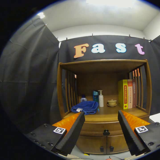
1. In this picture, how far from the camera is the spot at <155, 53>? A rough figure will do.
~0.78 meters
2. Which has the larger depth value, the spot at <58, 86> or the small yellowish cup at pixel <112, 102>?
the small yellowish cup at pixel <112, 102>
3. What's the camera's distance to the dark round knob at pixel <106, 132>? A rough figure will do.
~0.29 meters
